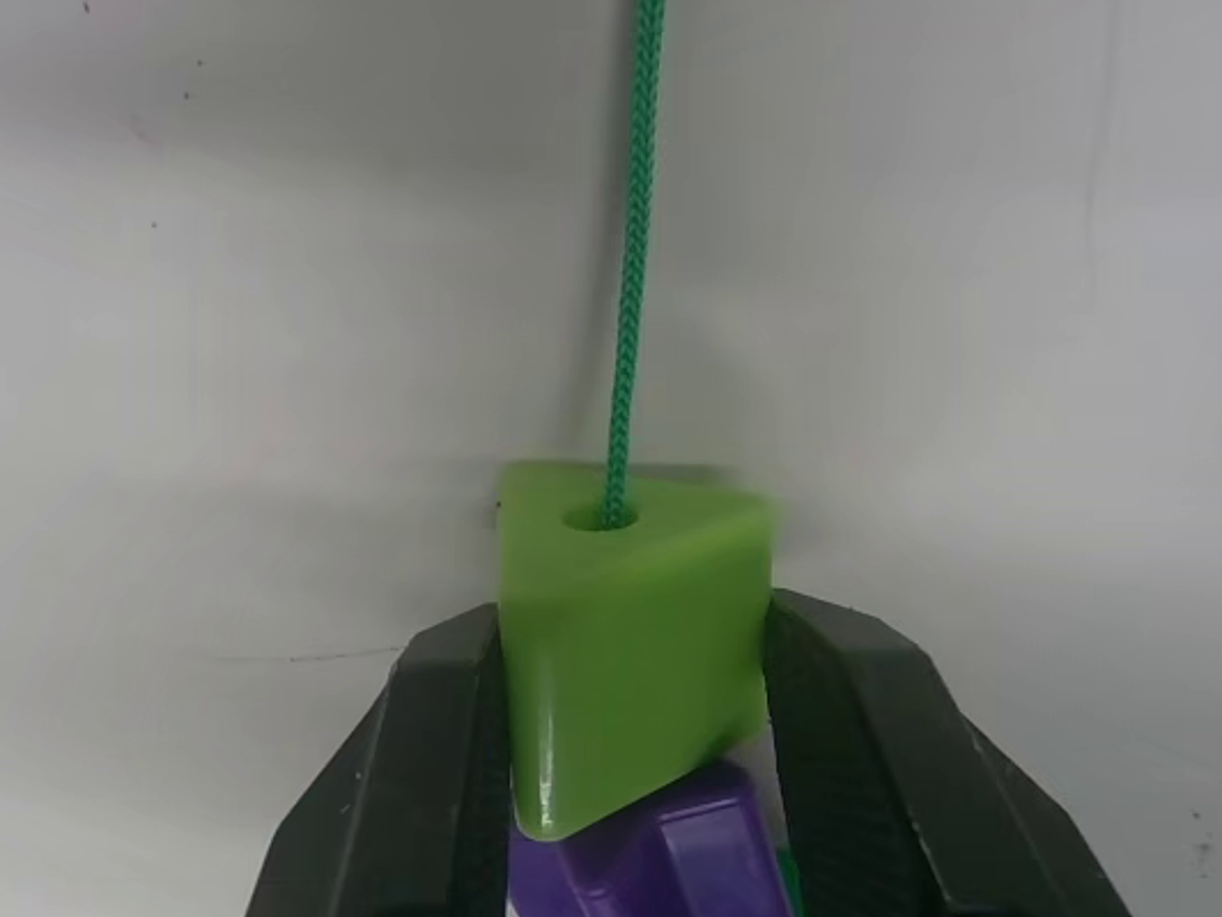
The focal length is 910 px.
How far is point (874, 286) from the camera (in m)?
0.094
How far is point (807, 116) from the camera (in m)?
0.087
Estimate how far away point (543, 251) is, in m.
0.095
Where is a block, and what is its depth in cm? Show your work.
Location: (630, 626)
Edges: (635, 481), (635, 800)
Span in the image = 800 − 481 = 319 px
Actual span ≈ 3.3 cm
Depth = focal length × actual span / span in the image = 910 × 3.3 / 319 = 9.4 cm
